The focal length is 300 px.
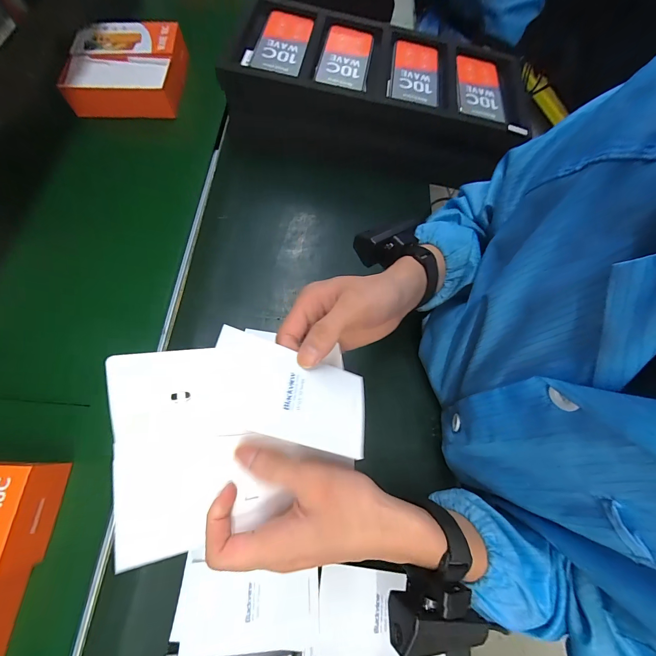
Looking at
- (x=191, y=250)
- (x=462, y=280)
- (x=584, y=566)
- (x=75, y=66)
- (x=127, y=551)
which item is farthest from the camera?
(x=75, y=66)

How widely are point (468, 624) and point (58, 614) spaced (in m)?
0.43

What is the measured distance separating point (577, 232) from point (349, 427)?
0.705 ft

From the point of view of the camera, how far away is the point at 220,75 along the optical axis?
1.477 feet

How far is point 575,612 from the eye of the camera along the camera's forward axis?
24.7 cm

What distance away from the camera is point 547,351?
23.0 centimetres

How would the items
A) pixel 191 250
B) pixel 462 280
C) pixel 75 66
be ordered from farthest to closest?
pixel 75 66, pixel 191 250, pixel 462 280

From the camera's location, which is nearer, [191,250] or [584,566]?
[584,566]

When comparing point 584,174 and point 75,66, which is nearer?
point 584,174

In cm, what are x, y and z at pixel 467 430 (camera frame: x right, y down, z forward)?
(14.1, 10.3, 30.8)

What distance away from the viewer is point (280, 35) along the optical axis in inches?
20.40

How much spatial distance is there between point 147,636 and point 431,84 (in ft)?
2.64

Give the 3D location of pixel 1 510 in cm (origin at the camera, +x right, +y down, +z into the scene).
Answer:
(-31.9, 17.8, 29.7)

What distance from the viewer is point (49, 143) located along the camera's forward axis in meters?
0.94

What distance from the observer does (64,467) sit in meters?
0.35

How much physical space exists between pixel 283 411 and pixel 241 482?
0.246 feet

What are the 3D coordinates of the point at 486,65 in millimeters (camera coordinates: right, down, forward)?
(277, -459, 532)

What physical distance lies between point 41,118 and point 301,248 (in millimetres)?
950

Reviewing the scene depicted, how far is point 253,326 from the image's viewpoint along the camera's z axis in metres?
0.44

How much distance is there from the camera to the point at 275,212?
1.706 ft

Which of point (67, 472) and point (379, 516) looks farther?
point (67, 472)

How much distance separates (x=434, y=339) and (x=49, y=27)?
3.933 feet

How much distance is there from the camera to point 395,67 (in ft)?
1.62
